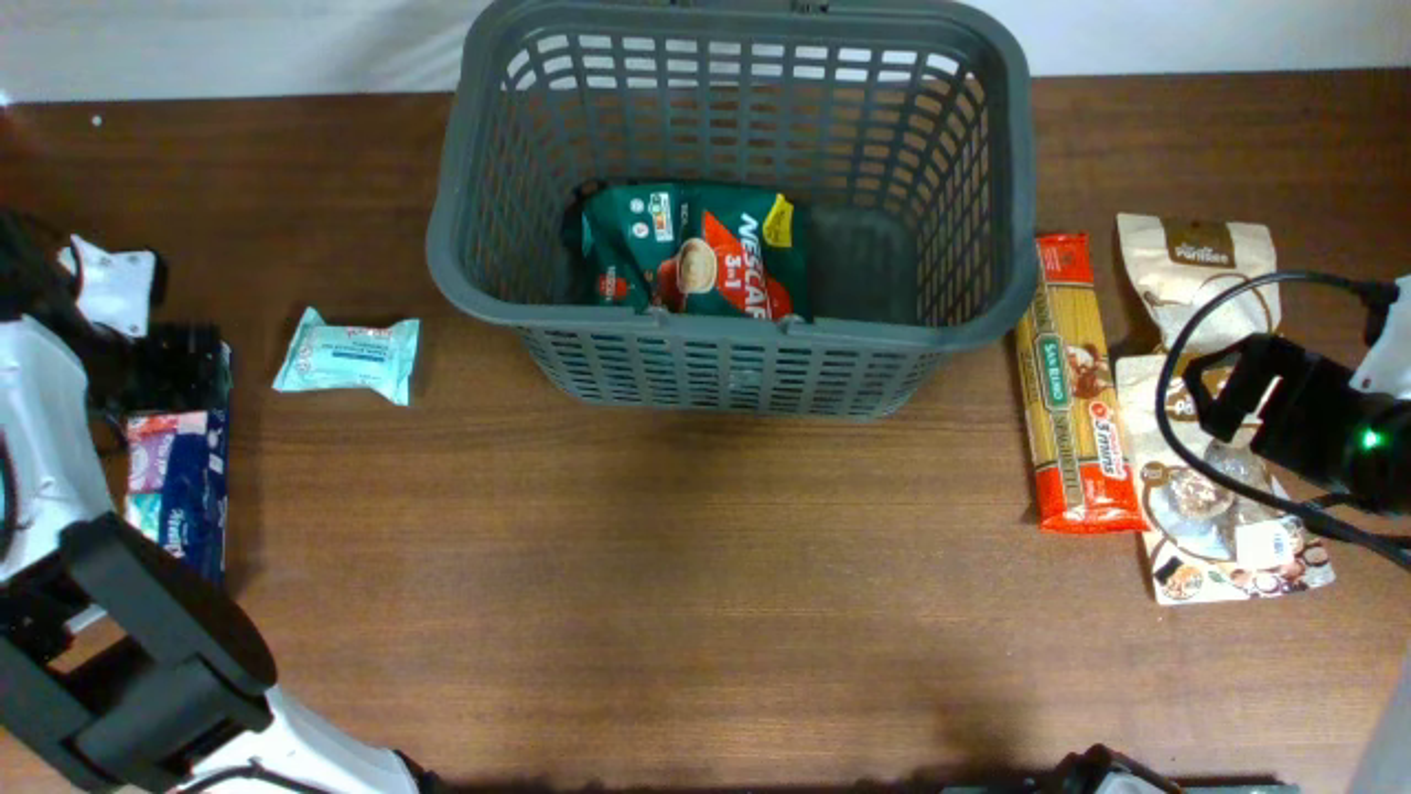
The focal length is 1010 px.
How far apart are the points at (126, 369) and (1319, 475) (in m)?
0.772
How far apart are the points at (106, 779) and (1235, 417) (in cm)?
63.3
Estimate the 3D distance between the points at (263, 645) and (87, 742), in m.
0.089
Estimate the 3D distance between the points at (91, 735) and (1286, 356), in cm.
65.9
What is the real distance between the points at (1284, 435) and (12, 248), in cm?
79.1
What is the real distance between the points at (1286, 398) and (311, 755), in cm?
58.9
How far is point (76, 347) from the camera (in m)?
0.594
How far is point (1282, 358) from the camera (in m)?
0.584
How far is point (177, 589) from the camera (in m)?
0.466
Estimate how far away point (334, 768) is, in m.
0.590
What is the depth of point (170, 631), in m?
0.463
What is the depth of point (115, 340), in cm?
69.6
